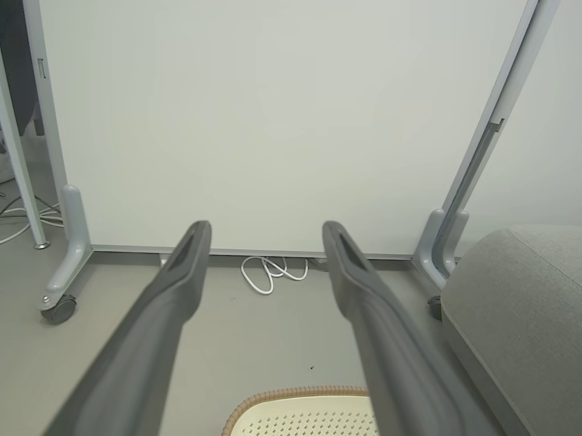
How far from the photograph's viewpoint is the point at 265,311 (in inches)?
28.58

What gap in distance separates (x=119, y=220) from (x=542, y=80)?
1.054 m

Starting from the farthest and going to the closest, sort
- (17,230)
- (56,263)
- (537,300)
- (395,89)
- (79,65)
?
1. (17,230)
2. (56,263)
3. (395,89)
4. (79,65)
5. (537,300)

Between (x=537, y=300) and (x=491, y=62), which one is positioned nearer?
(x=537, y=300)

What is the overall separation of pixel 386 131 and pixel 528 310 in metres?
0.437

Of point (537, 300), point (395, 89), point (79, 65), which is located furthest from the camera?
point (395, 89)

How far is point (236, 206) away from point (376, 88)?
0.417m

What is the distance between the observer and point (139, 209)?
689 millimetres

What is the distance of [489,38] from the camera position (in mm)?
618

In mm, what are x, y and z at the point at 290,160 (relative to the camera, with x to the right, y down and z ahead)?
(-1, -135, 688)

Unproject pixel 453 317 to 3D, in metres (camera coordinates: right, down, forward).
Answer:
(0.338, 0.208, 0.629)

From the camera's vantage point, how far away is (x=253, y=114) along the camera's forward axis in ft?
2.037

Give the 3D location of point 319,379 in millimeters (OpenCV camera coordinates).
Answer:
(58, 324, 596)

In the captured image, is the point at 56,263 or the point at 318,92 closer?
the point at 318,92

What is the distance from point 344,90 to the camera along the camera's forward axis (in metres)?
0.627

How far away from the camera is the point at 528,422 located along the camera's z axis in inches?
17.60

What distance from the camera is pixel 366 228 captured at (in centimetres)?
82.6

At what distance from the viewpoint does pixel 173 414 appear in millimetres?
493

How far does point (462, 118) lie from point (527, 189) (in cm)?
33.0

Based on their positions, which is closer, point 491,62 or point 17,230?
point 491,62

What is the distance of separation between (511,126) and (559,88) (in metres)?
0.131

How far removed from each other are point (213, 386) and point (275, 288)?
29.7 cm

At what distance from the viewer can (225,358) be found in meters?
0.602
